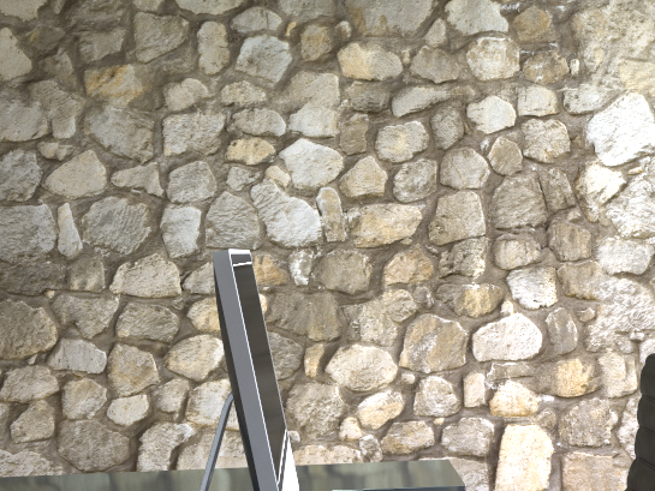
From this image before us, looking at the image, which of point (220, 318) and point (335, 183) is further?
point (335, 183)

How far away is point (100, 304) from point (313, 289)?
642mm

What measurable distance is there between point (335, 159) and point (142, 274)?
0.68m

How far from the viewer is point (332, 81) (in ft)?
10.6

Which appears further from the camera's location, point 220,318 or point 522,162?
point 522,162

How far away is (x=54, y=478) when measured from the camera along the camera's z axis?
2.39 metres

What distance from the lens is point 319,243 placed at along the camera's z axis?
326 cm

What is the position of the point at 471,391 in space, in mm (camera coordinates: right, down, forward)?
(435, 440, 3249)

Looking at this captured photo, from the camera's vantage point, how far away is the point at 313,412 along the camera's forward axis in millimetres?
3239

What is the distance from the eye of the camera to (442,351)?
3.25 meters

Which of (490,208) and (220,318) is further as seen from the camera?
(490,208)

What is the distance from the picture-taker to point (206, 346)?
3237mm

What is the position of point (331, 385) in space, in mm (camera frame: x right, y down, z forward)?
(11, 420, 3237)

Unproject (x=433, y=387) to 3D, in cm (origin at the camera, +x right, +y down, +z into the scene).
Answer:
(32, 42, 325)

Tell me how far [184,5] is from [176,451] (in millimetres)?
1357

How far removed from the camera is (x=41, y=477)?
7.91 feet

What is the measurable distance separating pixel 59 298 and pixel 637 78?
1891mm

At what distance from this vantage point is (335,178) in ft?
10.7

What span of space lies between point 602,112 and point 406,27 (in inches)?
25.9

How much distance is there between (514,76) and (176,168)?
1082mm

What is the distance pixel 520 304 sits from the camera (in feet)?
10.7
